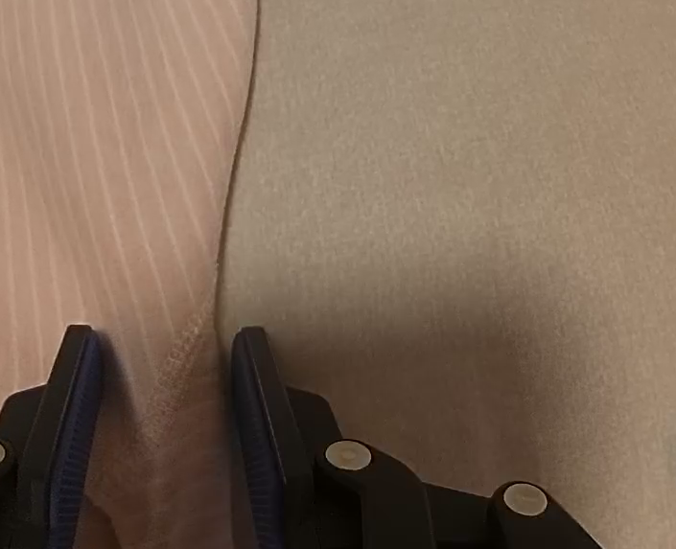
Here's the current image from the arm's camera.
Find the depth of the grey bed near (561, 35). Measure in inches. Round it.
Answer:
4
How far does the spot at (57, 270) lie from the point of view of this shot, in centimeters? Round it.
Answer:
11
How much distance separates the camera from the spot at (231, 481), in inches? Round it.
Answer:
4
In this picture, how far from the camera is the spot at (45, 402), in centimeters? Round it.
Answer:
8
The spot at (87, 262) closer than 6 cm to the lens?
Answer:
no
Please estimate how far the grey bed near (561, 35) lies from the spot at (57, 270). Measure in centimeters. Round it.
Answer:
12
